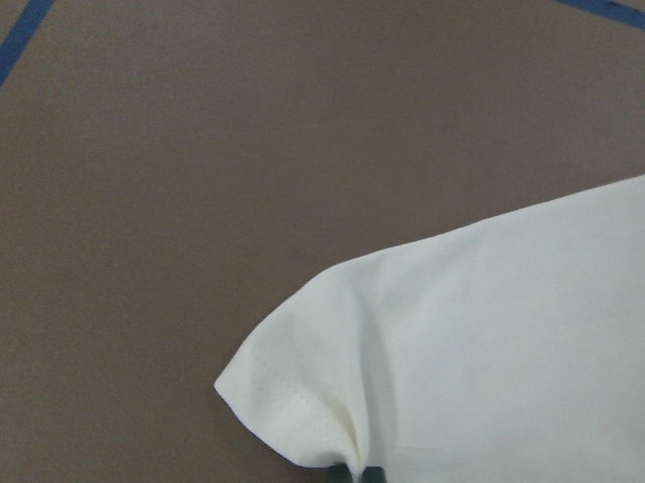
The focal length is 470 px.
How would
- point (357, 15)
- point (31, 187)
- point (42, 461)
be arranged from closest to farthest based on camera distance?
point (42, 461)
point (31, 187)
point (357, 15)

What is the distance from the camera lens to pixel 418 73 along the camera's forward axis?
0.657ft

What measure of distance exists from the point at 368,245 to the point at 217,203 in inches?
2.42

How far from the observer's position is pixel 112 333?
17.1 centimetres

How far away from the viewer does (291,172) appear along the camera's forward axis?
7.41 inches

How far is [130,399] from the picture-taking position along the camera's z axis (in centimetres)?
16.6

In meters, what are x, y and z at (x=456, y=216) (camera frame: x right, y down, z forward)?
(0.052, -0.011, 0.185)

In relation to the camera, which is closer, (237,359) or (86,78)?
(237,359)

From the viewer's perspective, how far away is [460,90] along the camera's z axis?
199 millimetres

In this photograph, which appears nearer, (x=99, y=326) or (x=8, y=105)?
(x=99, y=326)

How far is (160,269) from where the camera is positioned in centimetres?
17.7

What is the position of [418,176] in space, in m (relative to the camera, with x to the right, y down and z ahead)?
(0.039, -0.027, 0.189)

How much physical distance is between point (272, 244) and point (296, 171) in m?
0.031

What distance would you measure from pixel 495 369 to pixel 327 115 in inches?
4.68

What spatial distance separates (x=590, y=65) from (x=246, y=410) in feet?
0.659

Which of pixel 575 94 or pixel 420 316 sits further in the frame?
pixel 575 94

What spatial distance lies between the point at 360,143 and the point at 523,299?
0.088m

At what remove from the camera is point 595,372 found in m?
0.170

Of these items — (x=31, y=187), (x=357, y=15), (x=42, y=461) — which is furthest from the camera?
(x=357, y=15)

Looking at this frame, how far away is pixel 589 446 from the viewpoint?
0.536 feet

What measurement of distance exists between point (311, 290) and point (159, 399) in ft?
0.217

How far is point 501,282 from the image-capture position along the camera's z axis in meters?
0.178

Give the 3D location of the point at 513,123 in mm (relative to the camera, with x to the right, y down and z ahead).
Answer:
(80, -51, 196)
